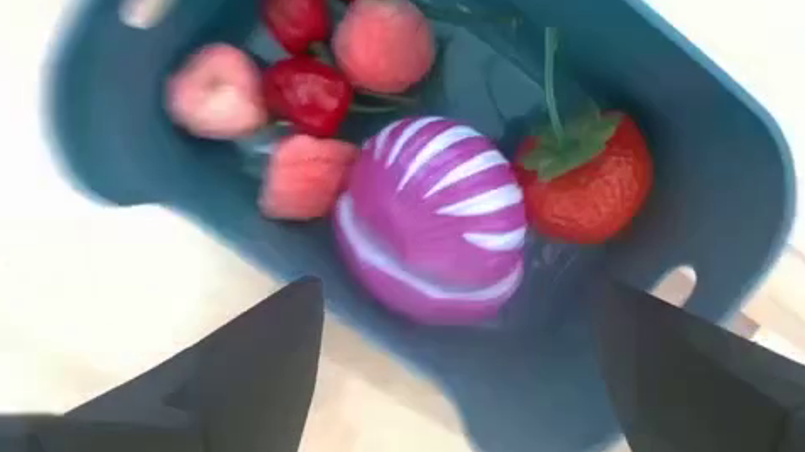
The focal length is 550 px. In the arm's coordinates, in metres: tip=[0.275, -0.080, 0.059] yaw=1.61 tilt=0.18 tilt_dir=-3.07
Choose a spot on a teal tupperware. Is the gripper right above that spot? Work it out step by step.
Teal tupperware: at (755, 131)
Where the gripper would land: (456, 256)
Offset right in the image ~ 0.063 m
Offset up in the image ~ 0.032 m
Image right, in the arm's axes = (cos(yaw), sin(yaw)) = (cos(1.61), sin(1.61)) = (-0.039, 0.999)
Image up, in the arm's axes = (-sin(yaw), cos(yaw)) = (-0.999, -0.039)
Move = offset right * image right + offset up * image up = 0.063 * (-0.039, 0.999) + 0.032 * (-0.999, -0.039) = (-0.034, 0.062) m
Goal = tip + move = (0.275, -0.080) + (-0.034, 0.062) = (0.241, -0.018) m
Distance to move = sqrt((-0.034)**2 + 0.062**2) = 0.071 m
Lined up (within 0.02 m)? 0.071 >= 0.02, so no
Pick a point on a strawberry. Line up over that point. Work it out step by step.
Strawberry: at (585, 180)
Where the gripper would land: (456, 256)
Offset right in the image ~ 0.034 m
Offset up in the image ~ 0.017 m
Image right, in the arm's axes = (cos(yaw), sin(yaw)) = (cos(1.61), sin(1.61)) = (-0.039, 0.999)
Image up, in the arm's axes = (-sin(yaw), cos(yaw)) = (-0.999, -0.039)
Move = offset right * image right + offset up * image up = 0.034 * (-0.039, 0.999) + 0.017 * (-0.999, -0.039) = (-0.018, 0.033) m
Goal = tip + move = (0.275, -0.080) + (-0.018, 0.033) = (0.257, -0.047) m
Distance to move = sqrt((-0.018)**2 + 0.033**2) = 0.038 m
Lined up before the move (within 0.02 m)? 0.038 >= 0.02, so no
